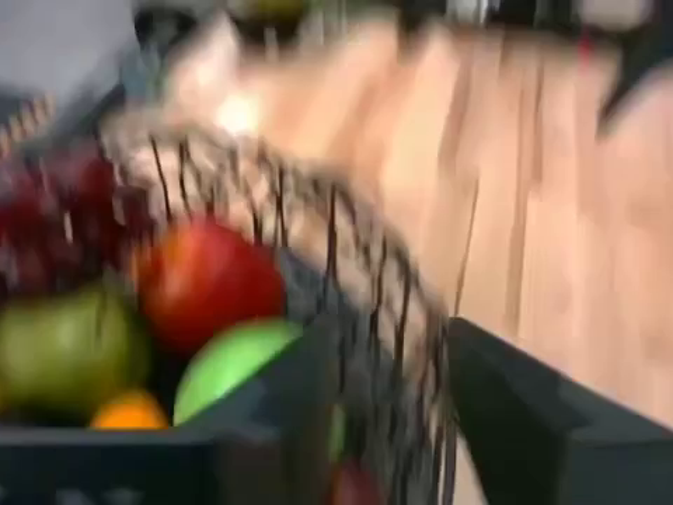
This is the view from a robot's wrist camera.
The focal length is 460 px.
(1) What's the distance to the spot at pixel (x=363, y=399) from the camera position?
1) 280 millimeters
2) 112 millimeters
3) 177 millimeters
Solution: 1
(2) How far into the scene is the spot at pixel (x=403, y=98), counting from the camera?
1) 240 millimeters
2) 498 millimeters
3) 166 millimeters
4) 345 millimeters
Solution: 2
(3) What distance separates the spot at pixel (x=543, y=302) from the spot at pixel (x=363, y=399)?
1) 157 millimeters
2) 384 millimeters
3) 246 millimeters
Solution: 1
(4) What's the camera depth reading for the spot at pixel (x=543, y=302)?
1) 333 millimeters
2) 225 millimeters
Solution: 1
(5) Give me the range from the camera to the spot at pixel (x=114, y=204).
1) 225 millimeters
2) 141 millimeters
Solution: 1
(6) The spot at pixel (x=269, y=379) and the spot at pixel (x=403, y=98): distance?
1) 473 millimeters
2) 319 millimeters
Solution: 1
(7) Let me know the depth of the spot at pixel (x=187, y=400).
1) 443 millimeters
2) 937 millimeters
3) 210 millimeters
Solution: 3
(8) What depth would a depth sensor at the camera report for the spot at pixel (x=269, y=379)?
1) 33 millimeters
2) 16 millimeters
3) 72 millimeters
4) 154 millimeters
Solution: 3
